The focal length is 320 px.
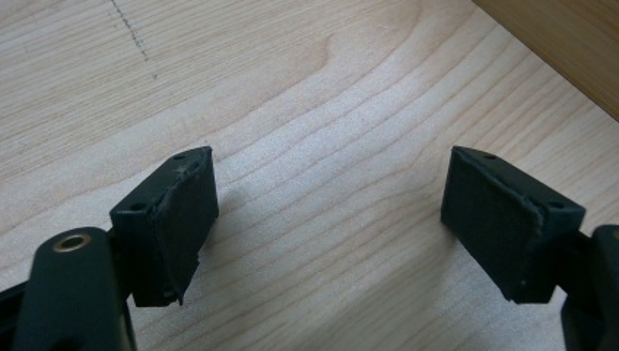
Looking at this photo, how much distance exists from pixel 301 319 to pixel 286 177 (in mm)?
44

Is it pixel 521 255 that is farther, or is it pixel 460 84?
pixel 460 84

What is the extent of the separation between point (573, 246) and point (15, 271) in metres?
0.141

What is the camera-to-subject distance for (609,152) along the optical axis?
0.372ft

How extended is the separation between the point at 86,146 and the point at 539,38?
0.590 feet

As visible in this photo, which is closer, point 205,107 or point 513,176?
point 513,176

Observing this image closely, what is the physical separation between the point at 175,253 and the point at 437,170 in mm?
86

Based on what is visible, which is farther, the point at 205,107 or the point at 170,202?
the point at 205,107

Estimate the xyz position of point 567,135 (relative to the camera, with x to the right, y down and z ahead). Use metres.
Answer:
(0.095, -0.015, 0.116)

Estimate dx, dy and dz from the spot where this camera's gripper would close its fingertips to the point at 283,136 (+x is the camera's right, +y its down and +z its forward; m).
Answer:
(-0.019, -0.016, 0.003)

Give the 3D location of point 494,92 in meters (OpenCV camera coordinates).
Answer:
(0.073, -0.033, 0.124)

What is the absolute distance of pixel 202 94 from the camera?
4.79 inches

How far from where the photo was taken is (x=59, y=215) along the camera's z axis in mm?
100

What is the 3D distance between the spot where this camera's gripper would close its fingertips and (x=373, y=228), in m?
0.021

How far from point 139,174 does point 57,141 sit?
3.5 cm

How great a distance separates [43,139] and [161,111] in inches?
1.64

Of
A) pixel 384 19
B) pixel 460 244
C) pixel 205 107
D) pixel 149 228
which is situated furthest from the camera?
pixel 384 19

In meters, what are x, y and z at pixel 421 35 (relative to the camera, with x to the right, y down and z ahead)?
(0.048, -0.061, 0.137)

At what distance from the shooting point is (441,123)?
11.8 centimetres

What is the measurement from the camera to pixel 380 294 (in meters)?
0.092

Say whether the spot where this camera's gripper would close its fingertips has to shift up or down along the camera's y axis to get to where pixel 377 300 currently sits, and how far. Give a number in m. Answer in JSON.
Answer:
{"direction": "down", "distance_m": 0.034}

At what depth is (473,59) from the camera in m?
0.131

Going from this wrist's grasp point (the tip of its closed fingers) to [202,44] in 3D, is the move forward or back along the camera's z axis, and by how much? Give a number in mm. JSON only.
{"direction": "forward", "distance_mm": 21}

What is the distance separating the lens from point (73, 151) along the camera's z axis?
0.110m

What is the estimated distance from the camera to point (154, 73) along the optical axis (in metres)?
0.126

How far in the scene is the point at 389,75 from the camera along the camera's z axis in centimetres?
12.7

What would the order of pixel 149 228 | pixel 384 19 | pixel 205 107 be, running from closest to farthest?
1. pixel 149 228
2. pixel 205 107
3. pixel 384 19
